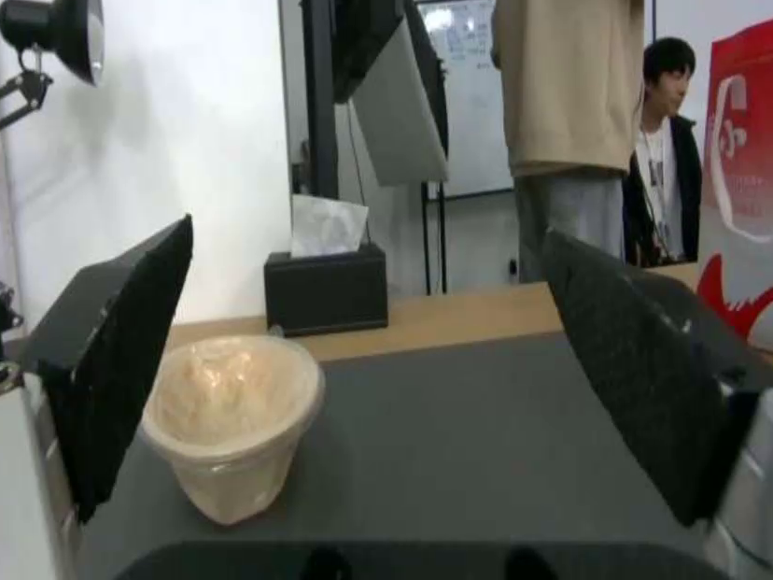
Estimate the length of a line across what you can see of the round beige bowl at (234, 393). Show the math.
True size: about 16.0 cm
Opposite edges: (188, 495), (261, 337)
Size in the image = sqrt((261 - 188)^2 + (495 - 337)^2) = 174 px
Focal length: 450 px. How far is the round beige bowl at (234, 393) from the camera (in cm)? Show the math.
Distance from the camera = focal length * true size / size in the image = 450 * 16.0 / 174 = 41.4 cm
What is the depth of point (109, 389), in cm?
8.8
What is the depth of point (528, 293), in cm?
83.5
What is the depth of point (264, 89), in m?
0.861
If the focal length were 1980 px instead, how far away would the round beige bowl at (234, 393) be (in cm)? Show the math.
Distance from the camera = focal length * true size / size in the image = 1980 * 16.0 / 174 = 182.1 cm
